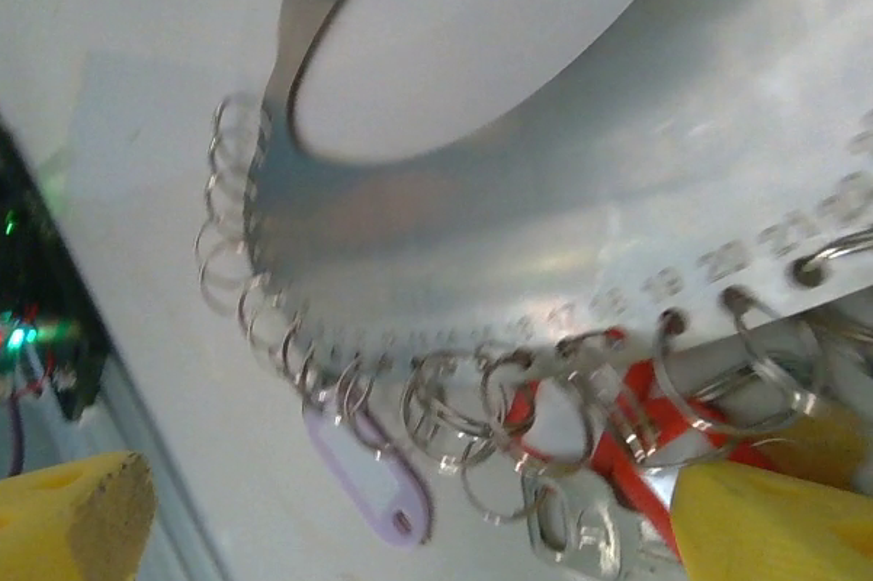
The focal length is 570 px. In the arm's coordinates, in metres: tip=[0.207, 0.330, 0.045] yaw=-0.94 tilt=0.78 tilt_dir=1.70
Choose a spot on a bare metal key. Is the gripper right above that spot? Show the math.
Bare metal key: pixel (575, 530)
Spot straight below the gripper: (514, 427)
Error right in the image ≈ 0.013 m
Error up in the image ≈ -0.019 m
Image right, in the arm's axes = (cos(yaw), sin(yaw)) = (cos(-0.94), sin(-0.94)) = (0.590, -0.808)
Image up, in the arm's axes = (-sin(yaw), cos(yaw)) = (0.808, 0.590)
Move = error right × image right + error up × image up = 0.013 × (0.590, -0.808) + (-0.019) × (0.808, 0.590) = (-0.008, -0.022) m
New position = tip + move = (0.207, 0.330) + (-0.008, -0.022) = (0.199, 0.308) m
Length of the move = √((-0.008)² + (-0.022)²) = 0.023 m
Lined up (within 0.02 m)? 0.023 ≥ 0.02, so no
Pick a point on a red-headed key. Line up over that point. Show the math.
Red-headed key: pixel (629, 430)
Spot straight below the gripper: (514, 427)
Error right in the image ≈ 0.023 m
Error up in the image ≈ 0.006 m
Image right, in the arm's axes = (cos(yaw), sin(yaw)) = (cos(-0.94), sin(-0.94)) = (0.590, -0.808)
Image up, in the arm's axes = (-sin(yaw), cos(yaw)) = (0.808, 0.590)
Move = error right × image right + error up × image up = 0.023 × (0.590, -0.808) + 0.006 × (0.808, 0.590) = (0.018, -0.015) m
New position = tip + move = (0.207, 0.330) + (0.018, -0.015) = (0.225, 0.315) m
Length of the move = √(0.018² + (-0.015)²) = 0.023 m
Lined up before moving (within 0.02 m)? 0.023 ≥ 0.02, so no
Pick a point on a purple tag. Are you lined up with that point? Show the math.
Purple tag: pixel (372, 490)
Spot straight below the gripper: (514, 427)
Error right in the image ≈ -0.046 m
Error up in the image ≈ -0.031 m
Image right, in the arm's axes = (cos(yaw), sin(yaw)) = (cos(-0.94), sin(-0.94)) = (0.590, -0.808)
Image up, in the arm's axes = (-sin(yaw), cos(yaw)) = (0.808, 0.590)
Move = error right × image right + error up × image up = -0.046 × (0.590, -0.808) + (-0.031) × (0.808, 0.590) = (-0.052, 0.019) m
New position = tip + move = (0.207, 0.330) + (-0.052, 0.019) = (0.155, 0.349) m
Length of the move = √((-0.052)² + 0.019²) = 0.055 m
Lined up (within 0.02 m)? 0.055 ≥ 0.02, so no
